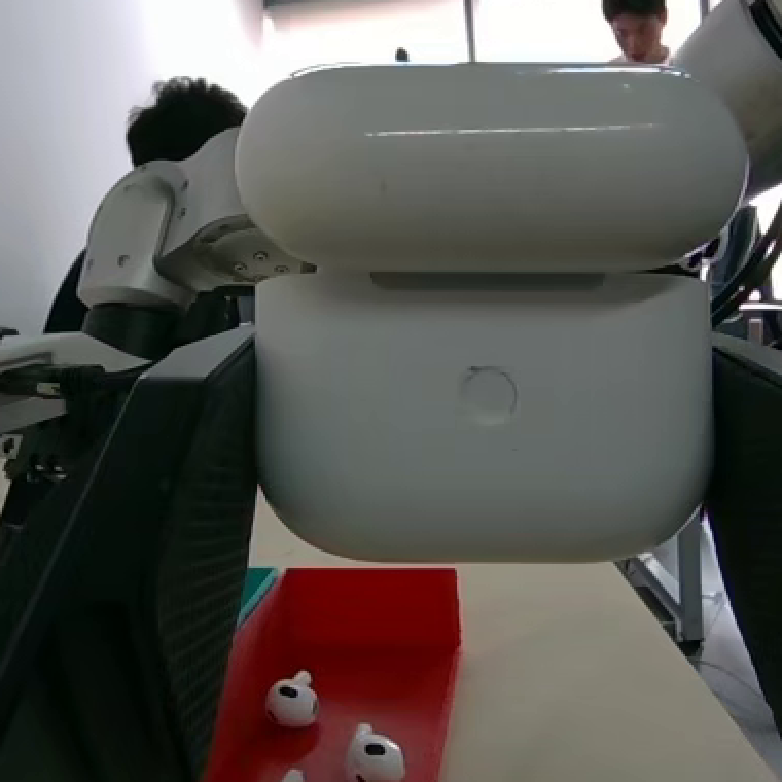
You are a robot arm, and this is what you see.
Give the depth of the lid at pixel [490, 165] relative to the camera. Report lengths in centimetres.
7.7 centimetres
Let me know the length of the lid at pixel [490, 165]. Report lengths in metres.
0.051 metres
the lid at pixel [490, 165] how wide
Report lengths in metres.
0.021 metres
